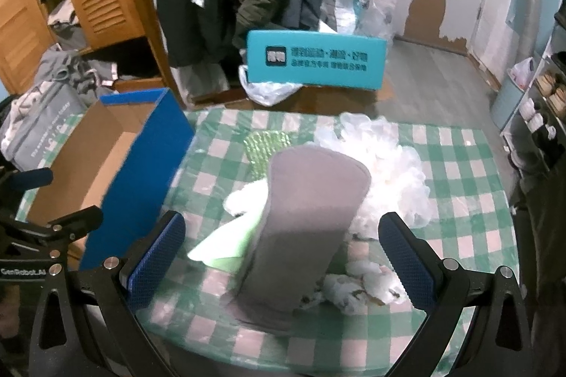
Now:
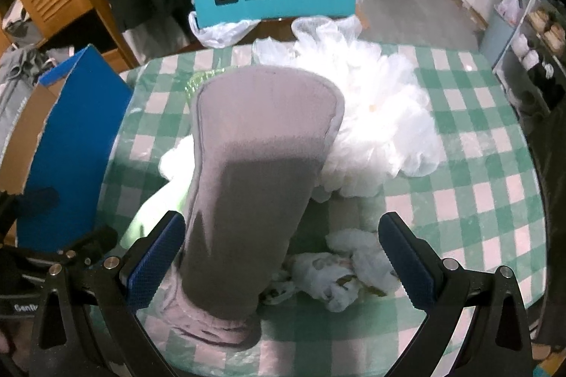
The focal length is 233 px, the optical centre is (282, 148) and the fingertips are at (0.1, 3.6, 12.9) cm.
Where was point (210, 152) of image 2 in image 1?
[277, 203]
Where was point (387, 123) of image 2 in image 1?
[396, 191]
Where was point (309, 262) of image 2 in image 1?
[334, 279]
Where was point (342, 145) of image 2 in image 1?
[366, 205]
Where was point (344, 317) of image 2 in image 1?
[353, 323]
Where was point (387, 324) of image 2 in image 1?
[383, 331]
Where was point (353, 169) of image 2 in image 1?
[370, 220]
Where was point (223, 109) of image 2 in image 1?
[293, 174]
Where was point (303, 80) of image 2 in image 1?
[348, 164]
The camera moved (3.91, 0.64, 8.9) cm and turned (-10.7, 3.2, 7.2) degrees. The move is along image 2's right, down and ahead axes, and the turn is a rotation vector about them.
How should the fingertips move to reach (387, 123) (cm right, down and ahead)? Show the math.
Match in image 1: (396, 191)
Lens distortion: too large to triangulate
Estimated depth ≈ 14.3 cm
Right of the camera ≈ 6.9 cm
Down from the camera ≈ -1.7 cm
From the fingertips = (right, down, depth) - fingertips = (6.9, -1.7, 14.3) - (0.1, 3.6, 12.9) = (6.8, -5.3, 1.4) cm
Between the fingers? no
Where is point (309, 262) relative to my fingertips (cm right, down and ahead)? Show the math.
Match in image 1: (334, 279)
Lens distortion: too large to triangulate
Estimated depth ≈ 16.0 cm
Right of the camera ≈ 2.0 cm
Down from the camera ≈ 8.6 cm
From the fingertips = (right, down, depth) - fingertips = (2.0, 8.6, 16.0) - (0.1, 3.6, 12.9) = (1.9, 5.0, 3.1) cm
Between the fingers? no
